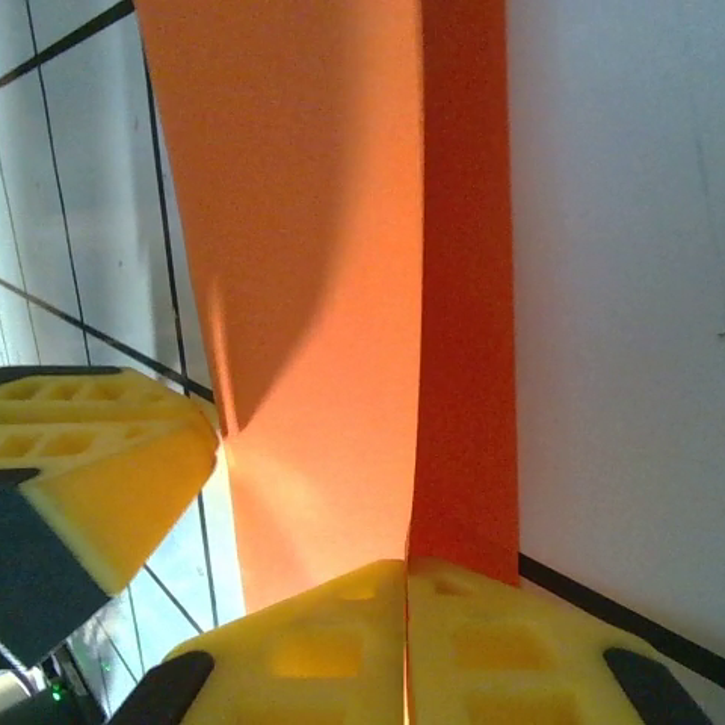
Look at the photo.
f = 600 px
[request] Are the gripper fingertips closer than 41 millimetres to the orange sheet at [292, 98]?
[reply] no
